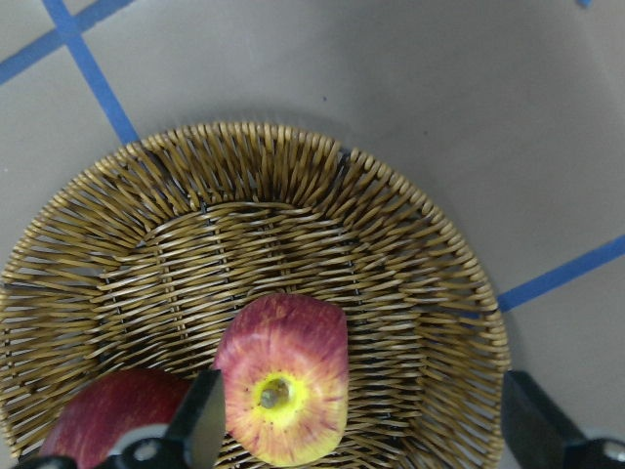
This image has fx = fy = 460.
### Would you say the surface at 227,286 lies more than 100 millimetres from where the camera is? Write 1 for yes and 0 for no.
1

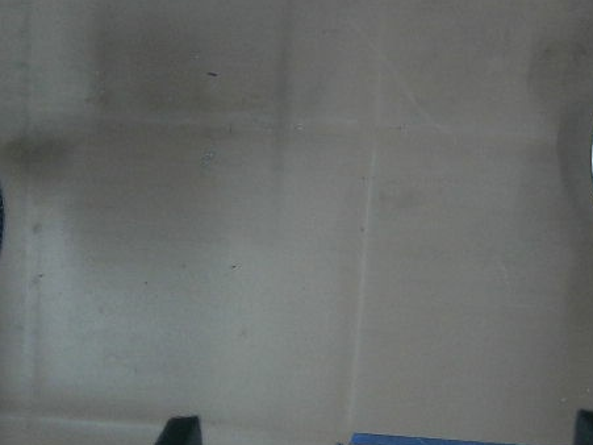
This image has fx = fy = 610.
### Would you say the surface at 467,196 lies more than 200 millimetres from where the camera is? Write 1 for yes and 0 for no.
1

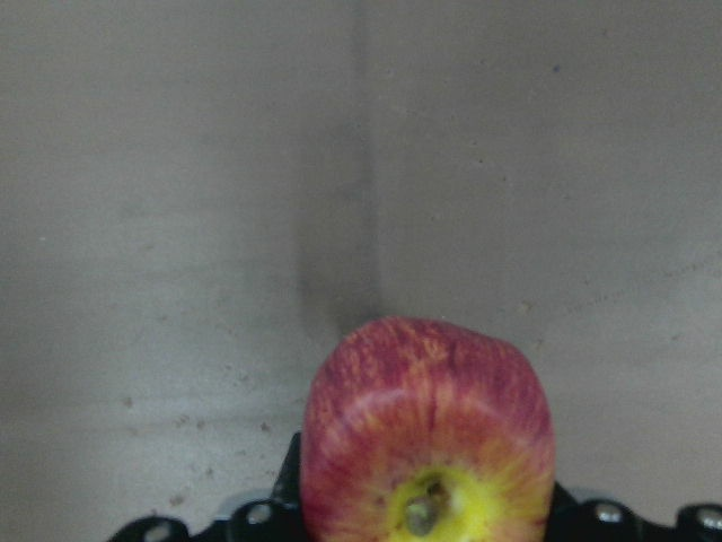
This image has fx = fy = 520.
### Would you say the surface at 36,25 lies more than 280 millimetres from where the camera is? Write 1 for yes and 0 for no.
0

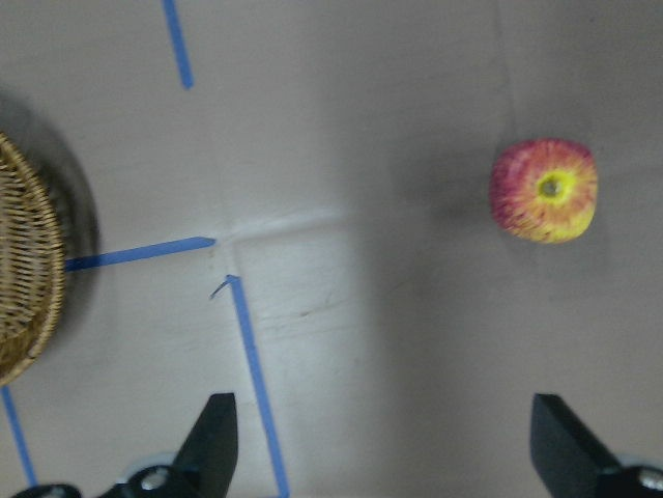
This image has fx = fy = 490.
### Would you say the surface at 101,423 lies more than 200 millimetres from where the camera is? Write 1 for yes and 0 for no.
1

